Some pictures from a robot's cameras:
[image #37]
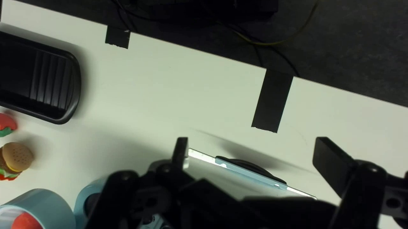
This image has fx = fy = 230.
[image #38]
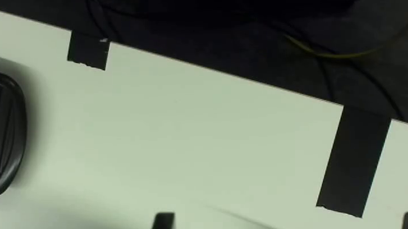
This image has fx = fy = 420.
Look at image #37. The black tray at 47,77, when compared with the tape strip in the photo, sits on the left.
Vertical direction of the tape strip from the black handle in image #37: up
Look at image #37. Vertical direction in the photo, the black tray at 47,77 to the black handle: down.
